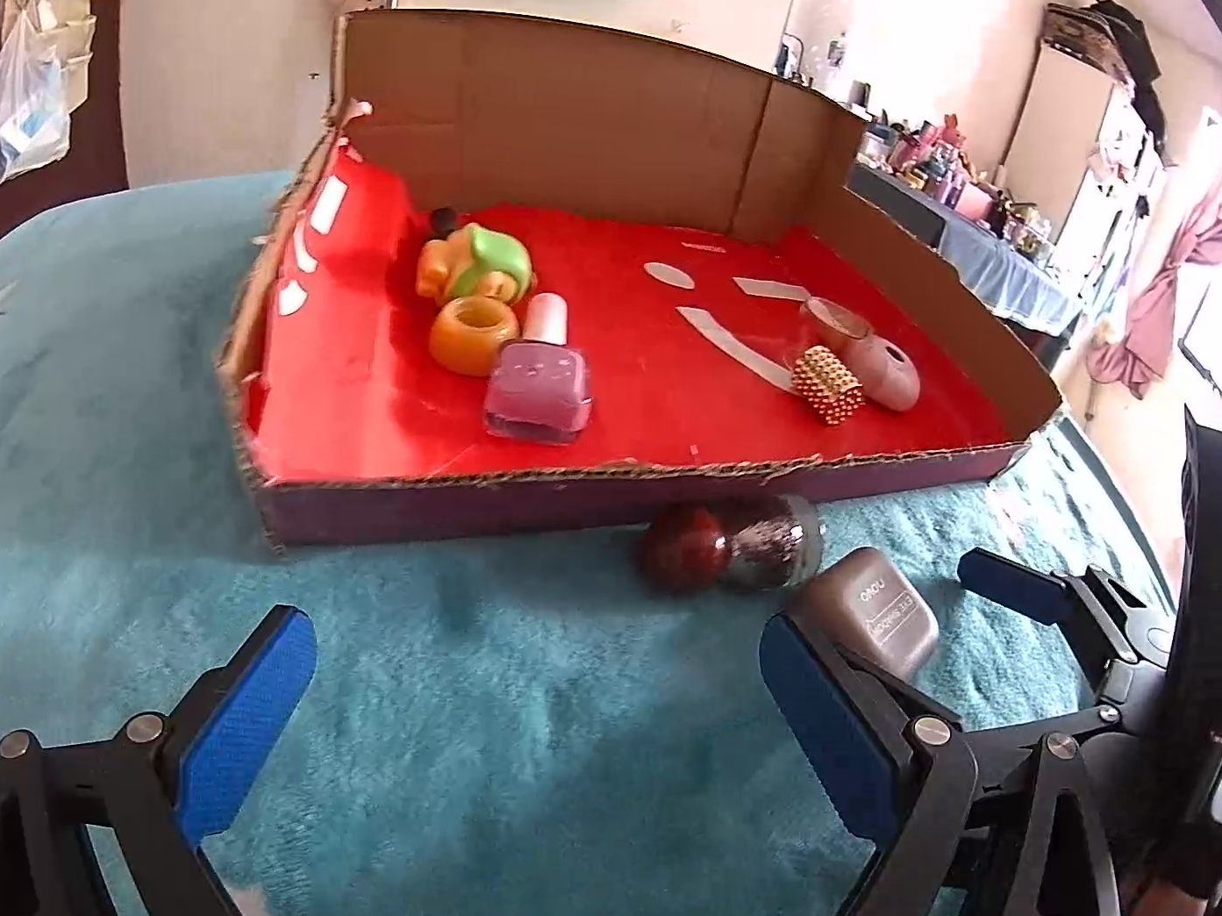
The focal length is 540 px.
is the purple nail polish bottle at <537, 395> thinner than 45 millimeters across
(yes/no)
yes
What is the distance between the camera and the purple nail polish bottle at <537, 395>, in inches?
approximately 7.1 inches
